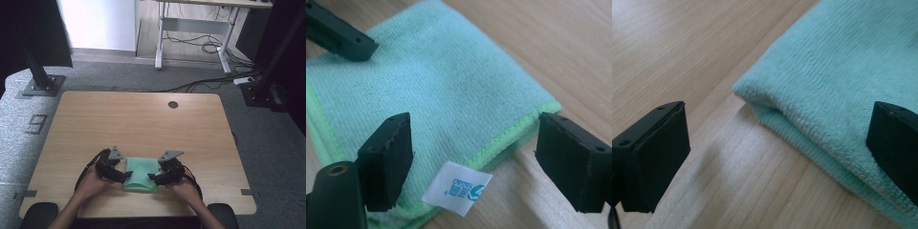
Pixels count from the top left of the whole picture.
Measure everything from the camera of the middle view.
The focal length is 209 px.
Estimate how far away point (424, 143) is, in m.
0.113
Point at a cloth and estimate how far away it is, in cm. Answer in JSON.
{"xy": [436, 91], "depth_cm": 11.6}
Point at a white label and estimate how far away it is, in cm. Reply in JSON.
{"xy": [456, 188], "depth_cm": 10.8}
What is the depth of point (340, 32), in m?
0.127
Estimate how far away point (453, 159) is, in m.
0.112
